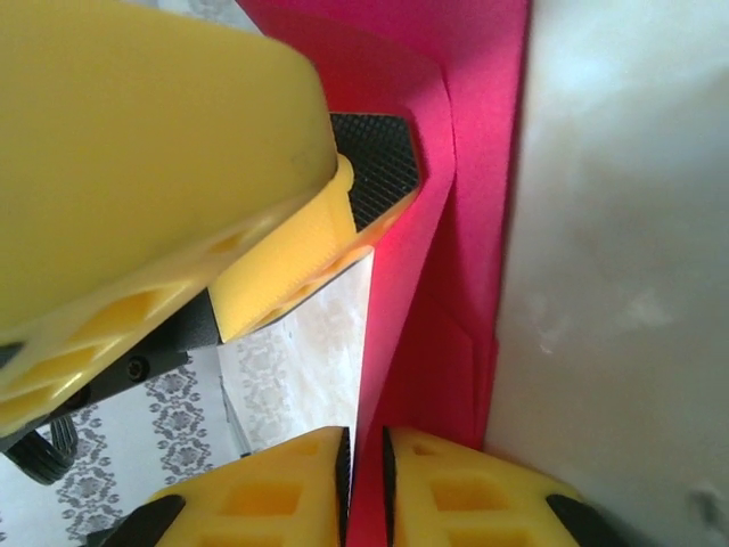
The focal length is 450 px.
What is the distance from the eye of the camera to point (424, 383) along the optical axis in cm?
9.1

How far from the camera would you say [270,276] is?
9.9 centimetres

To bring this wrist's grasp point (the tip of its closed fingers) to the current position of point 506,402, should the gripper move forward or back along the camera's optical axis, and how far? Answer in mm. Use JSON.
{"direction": "back", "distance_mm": 17}

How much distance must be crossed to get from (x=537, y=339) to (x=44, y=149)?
6.3cm

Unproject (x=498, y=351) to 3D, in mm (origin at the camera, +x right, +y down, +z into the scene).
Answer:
(23, 12, 75)

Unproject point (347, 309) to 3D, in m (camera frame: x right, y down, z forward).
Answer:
(-0.005, 0.009, 0.136)

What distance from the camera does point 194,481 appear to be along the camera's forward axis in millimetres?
68

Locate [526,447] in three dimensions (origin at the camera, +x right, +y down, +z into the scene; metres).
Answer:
(0.027, 0.028, 0.073)

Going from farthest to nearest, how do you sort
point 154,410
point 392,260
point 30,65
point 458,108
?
point 154,410 > point 392,260 > point 458,108 > point 30,65

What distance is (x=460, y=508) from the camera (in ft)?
0.231

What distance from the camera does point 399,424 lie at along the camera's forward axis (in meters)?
0.097

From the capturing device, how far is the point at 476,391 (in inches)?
3.15

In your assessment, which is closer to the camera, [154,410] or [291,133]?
[291,133]

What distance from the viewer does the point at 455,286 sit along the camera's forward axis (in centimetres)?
8.0

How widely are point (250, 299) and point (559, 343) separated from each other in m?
0.067

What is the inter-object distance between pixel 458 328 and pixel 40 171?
65 millimetres

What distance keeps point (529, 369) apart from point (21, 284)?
0.211ft

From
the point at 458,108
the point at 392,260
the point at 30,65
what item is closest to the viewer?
the point at 30,65

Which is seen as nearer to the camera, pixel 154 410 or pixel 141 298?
pixel 141 298

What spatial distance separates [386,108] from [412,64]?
1.0 centimetres

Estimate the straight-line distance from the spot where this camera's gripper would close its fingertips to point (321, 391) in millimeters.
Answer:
88

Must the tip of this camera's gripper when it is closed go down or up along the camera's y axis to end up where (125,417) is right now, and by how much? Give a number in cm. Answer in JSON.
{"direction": "down", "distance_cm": 16.3}

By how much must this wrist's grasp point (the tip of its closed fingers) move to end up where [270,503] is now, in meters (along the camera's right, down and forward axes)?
(-0.016, 0.000, -0.023)

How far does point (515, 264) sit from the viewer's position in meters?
0.068

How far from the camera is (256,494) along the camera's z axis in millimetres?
70

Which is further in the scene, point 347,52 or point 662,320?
point 347,52

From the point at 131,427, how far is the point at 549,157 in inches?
28.29
